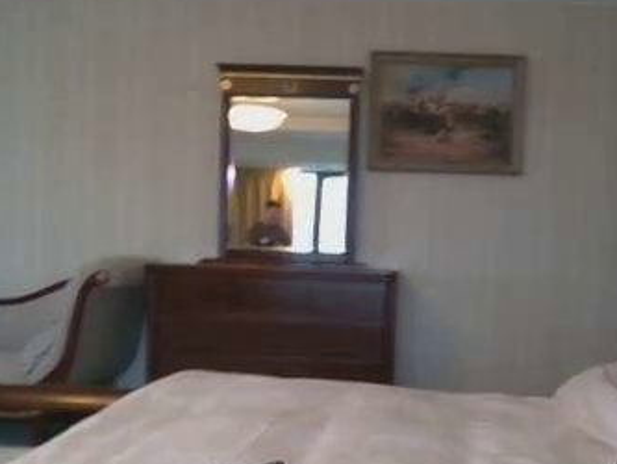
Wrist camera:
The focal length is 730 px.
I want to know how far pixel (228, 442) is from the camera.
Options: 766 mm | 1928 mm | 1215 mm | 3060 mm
1215 mm
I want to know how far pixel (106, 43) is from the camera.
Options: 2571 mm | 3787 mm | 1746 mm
3787 mm
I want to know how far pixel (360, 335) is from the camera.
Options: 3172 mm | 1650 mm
3172 mm
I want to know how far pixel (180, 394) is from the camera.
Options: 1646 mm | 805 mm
1646 mm
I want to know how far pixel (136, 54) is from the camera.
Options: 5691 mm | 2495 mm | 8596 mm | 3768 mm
3768 mm
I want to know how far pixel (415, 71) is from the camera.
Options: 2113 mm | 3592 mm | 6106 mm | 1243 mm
3592 mm
